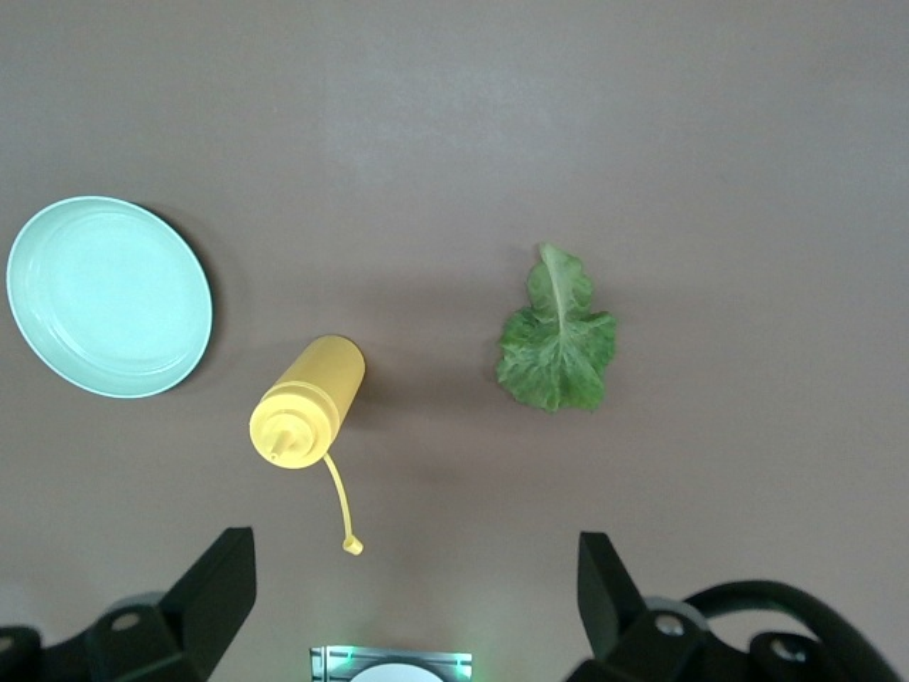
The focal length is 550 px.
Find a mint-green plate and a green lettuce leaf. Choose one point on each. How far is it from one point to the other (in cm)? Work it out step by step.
Mint-green plate: pixel (110, 296), depth ~ 54.7 cm
Green lettuce leaf: pixel (557, 338), depth ~ 53.3 cm
Offset across the image ~ 44.7 cm
Depth offset = 54.7 - 53.3 = 1.4 cm
Distance = sqrt(offset across the image**2 + depth offset**2) = sqrt(44.7**2 + 1.4**2) = 44.7 cm
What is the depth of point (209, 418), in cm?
58.5
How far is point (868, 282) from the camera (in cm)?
52.6
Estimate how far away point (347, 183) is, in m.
0.515
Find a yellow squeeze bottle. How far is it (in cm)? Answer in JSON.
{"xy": [306, 405], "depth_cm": 40.1}
